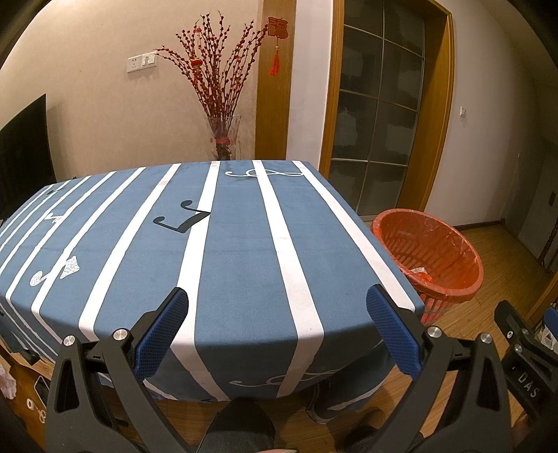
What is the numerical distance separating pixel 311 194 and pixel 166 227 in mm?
308

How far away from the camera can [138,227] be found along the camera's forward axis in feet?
1.065

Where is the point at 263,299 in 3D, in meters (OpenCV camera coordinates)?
(-0.016, 0.082, 0.231)

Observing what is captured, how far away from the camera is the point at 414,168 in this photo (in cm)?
149.6

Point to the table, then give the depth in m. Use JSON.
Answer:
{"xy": [243, 244], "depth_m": 0.313}

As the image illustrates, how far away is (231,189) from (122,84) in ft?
3.172

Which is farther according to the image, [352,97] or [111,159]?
[352,97]

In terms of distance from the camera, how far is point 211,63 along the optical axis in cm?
50.5

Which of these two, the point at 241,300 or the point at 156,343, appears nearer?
the point at 156,343

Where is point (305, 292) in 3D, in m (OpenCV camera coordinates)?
(0.032, 0.078, 0.243)

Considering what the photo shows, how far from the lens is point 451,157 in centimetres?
128.7

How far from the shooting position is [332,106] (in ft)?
3.161

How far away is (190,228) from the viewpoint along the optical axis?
0.335 m

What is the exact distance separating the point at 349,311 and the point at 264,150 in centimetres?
97.6

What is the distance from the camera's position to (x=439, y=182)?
140.3 cm

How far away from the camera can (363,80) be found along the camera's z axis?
3.775ft

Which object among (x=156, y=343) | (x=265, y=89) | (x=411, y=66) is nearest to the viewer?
(x=156, y=343)

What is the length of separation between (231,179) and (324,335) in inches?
17.07
